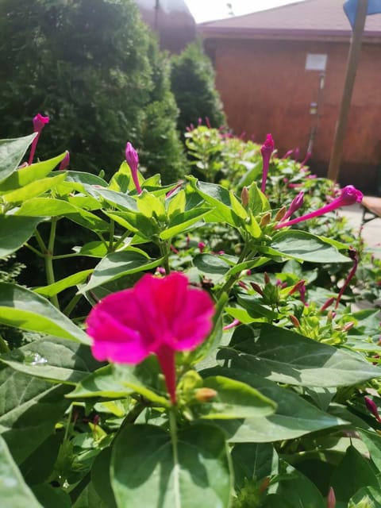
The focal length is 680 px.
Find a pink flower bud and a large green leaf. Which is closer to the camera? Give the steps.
Pink flower bud: pixel (266, 159), depth ≈ 30.4 cm
Large green leaf: pixel (277, 422), depth ≈ 21.3 cm
Compare the depths: 21.3 < 30.4
Answer: large green leaf
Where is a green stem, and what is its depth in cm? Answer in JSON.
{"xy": [51, 260], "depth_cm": 30.8}
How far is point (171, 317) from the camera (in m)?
0.193
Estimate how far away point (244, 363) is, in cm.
24.7
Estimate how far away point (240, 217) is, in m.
0.268
